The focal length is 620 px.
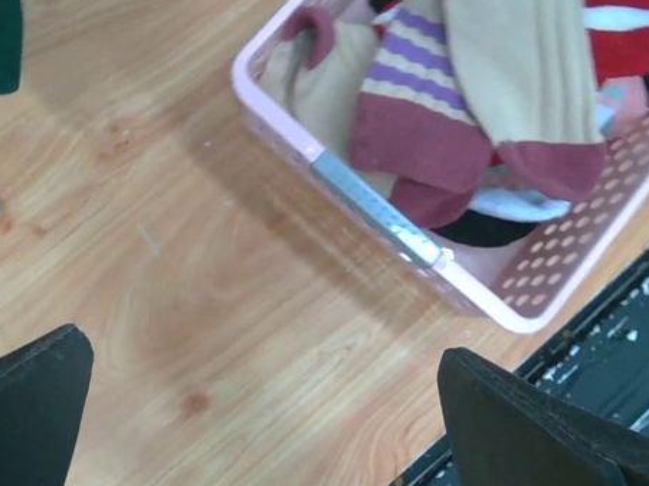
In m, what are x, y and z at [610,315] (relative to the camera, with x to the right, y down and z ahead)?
(0.188, 0.049, 0.429)

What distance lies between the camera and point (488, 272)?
0.413 m

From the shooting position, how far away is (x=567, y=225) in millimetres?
383

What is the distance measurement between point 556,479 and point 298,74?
29.5 cm

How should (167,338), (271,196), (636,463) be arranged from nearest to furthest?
1. (636,463)
2. (167,338)
3. (271,196)

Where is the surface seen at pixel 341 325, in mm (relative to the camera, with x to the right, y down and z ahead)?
(10, 52, 391)

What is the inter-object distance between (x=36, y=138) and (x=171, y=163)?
0.084 m

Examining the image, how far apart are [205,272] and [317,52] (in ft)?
0.474

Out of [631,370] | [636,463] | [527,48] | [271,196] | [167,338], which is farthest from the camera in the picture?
[631,370]

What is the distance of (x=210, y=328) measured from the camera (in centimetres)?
37.4

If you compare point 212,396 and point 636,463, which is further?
point 212,396

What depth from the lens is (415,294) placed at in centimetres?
40.4

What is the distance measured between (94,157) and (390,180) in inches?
7.12

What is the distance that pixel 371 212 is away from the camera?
0.317m

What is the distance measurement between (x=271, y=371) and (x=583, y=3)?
269mm

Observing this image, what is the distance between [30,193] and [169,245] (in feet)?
0.295

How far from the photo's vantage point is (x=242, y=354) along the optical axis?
376mm

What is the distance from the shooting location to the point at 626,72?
351 millimetres

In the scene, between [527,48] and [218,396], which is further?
[218,396]

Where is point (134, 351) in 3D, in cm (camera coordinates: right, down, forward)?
(-11.5, 6.6, 36.3)

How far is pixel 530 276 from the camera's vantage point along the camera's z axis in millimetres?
372

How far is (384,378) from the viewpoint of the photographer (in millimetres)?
392
